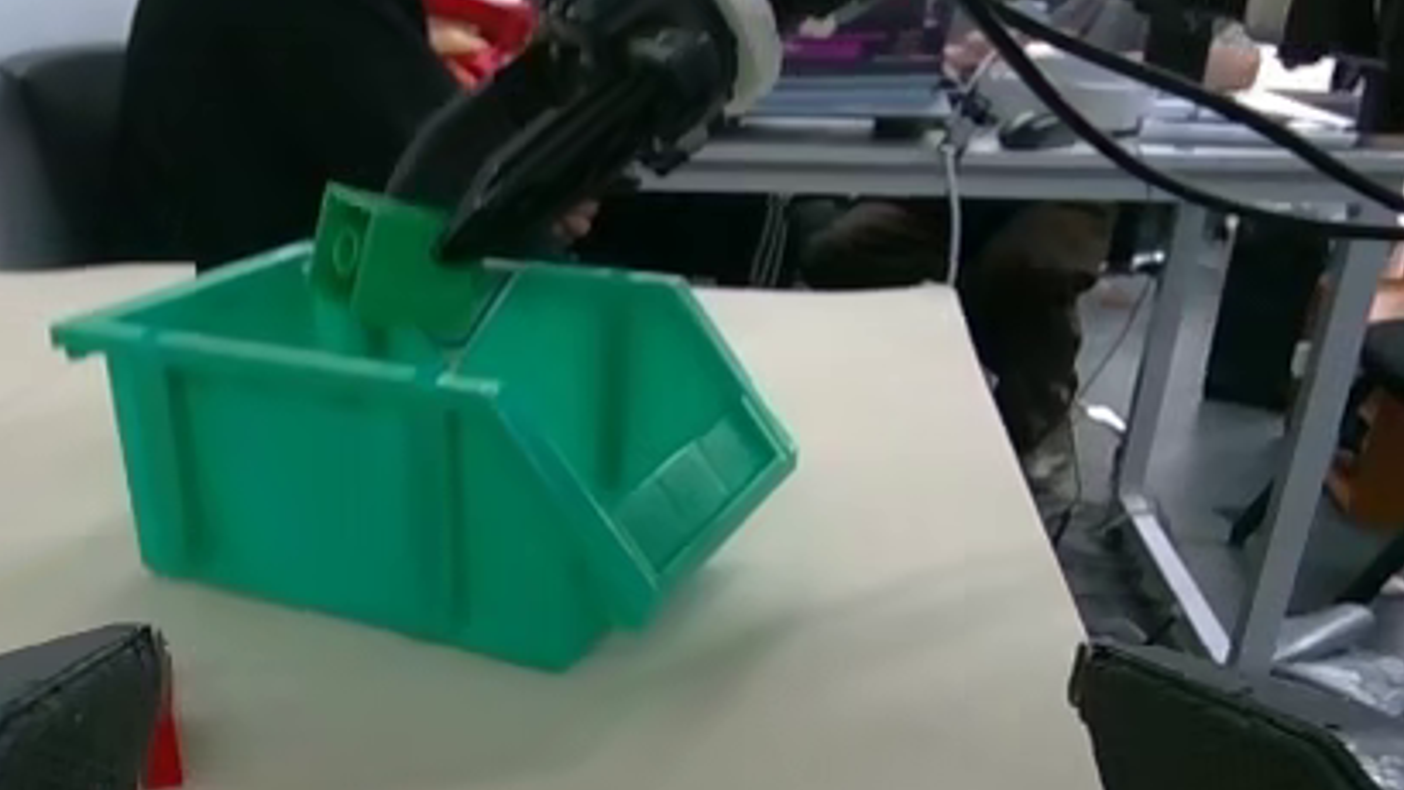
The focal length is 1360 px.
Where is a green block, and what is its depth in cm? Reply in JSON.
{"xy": [468, 455], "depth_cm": 34.5}
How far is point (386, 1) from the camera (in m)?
0.988
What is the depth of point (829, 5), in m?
0.388
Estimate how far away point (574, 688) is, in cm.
37.4
